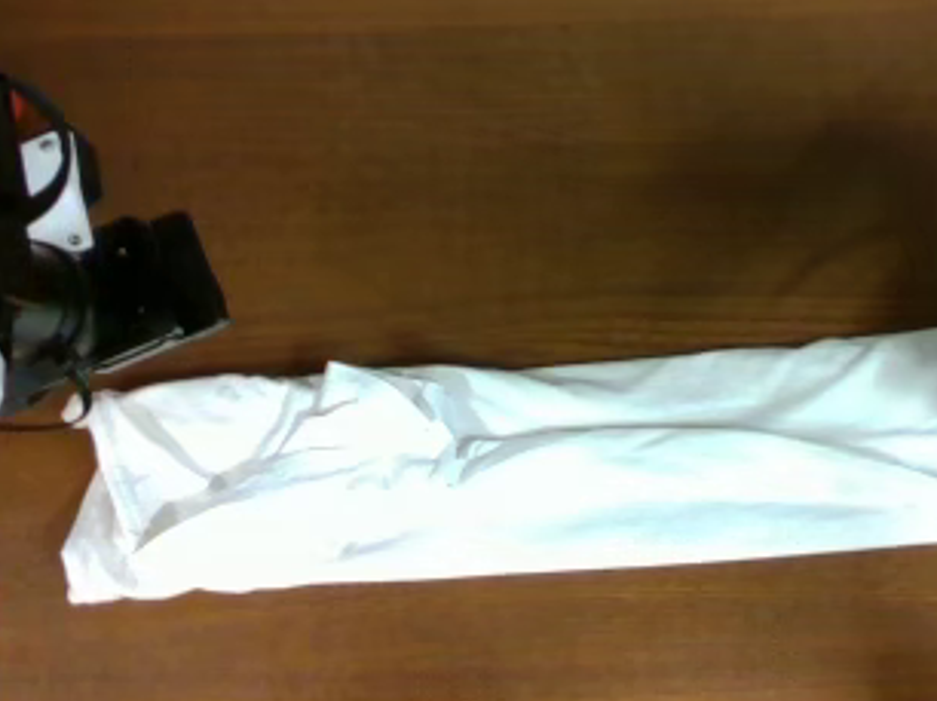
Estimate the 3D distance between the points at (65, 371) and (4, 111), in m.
0.14
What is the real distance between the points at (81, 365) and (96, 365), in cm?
0.8
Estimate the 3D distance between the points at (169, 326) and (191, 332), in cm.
2.1
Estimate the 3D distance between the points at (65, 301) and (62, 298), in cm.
0.5
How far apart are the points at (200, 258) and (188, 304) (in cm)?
2.4
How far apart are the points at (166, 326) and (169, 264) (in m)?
0.04
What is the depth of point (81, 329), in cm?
66.3
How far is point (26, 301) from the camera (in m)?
0.57
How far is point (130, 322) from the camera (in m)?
0.70
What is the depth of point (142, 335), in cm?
69.6
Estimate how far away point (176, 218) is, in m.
0.73
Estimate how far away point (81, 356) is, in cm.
68.4
